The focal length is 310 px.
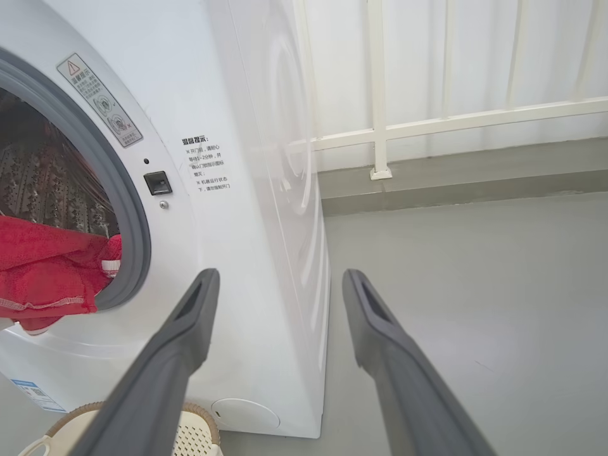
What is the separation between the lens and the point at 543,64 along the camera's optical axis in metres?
0.91

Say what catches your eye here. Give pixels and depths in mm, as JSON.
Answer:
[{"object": "grey gasket", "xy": [132, 209], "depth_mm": 288}, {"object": "basket", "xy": [189, 437], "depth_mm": 441}, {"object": "white railing", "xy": [467, 120], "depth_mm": 922}]

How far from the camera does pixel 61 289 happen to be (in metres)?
0.29

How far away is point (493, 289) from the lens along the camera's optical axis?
68.9 centimetres

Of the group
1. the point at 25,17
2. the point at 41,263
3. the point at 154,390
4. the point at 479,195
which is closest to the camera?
the point at 154,390

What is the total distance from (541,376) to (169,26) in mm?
682

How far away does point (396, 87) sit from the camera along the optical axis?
954 millimetres

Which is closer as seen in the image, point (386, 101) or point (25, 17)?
point (25, 17)

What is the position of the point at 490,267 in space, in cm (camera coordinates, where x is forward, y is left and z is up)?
(73.7, -41.5, -8.8)

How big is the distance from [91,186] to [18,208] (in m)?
0.19

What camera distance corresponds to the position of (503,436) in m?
0.46

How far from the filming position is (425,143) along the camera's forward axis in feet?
3.49

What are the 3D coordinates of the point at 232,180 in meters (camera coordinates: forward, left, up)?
(0.244, 0.058, 0.038)

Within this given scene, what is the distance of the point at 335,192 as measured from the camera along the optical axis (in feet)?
3.30

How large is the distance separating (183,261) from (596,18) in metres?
1.18

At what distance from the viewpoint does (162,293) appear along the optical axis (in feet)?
1.16

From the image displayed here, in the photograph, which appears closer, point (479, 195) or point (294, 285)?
point (294, 285)
